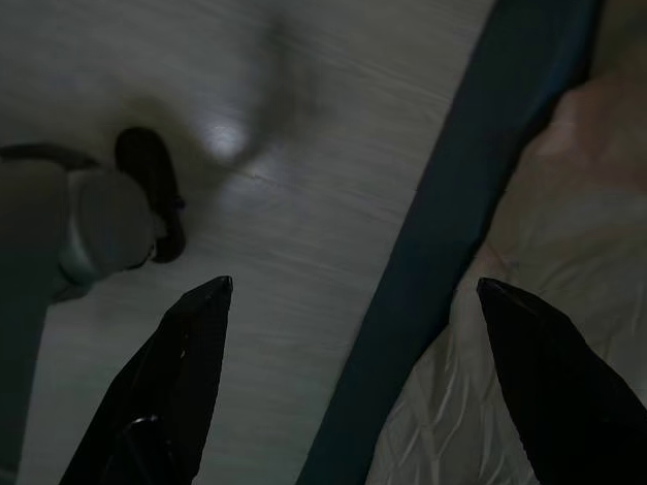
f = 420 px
How far does the pink bedding at (548, 230) lie from the point of view of this shot (inches)? Roughly is fine. Write numbers in words.
Answer:
Fourteen inches.
Tell me the distance between the camera and the spot at pixel (358, 143). Answer in inches. Roughly is fine. Write numbers in words.
Answer:
Twenty-four inches.
How much distance lies between the spot at pixel (543, 128) and the spot at pixel (187, 386), point to point (inches)? Roughly is fine. Write numbers in words.
Answer:
Eighteen inches.
